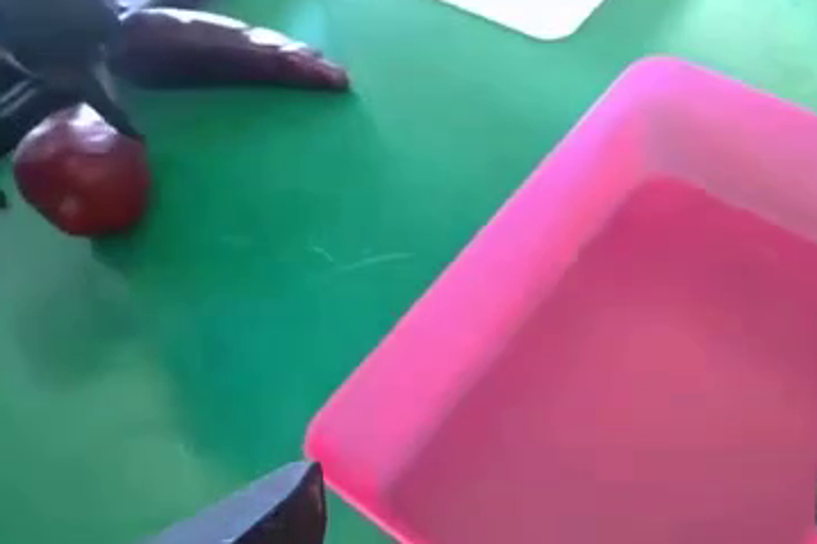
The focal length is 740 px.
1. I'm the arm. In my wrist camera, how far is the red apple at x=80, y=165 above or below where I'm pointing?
Up 2.5cm
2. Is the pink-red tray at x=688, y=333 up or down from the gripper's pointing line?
Down
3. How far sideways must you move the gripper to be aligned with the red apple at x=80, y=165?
Left 25.1cm
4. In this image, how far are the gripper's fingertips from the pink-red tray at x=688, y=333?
About 26.7cm
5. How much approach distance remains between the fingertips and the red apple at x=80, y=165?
About 31.8cm
